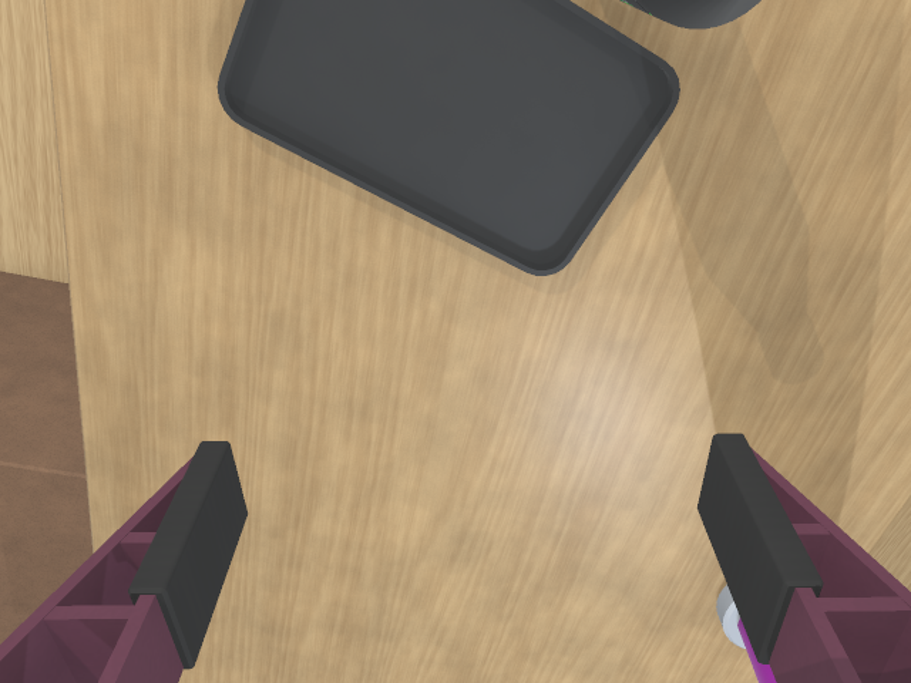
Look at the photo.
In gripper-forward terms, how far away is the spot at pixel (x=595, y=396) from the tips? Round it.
About 0.29 m, forward only.

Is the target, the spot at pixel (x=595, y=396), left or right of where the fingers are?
My answer: right.

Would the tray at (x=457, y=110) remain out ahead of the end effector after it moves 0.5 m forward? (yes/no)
No

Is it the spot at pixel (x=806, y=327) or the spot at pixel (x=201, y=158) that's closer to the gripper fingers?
The spot at pixel (x=201, y=158) — that one's closer.

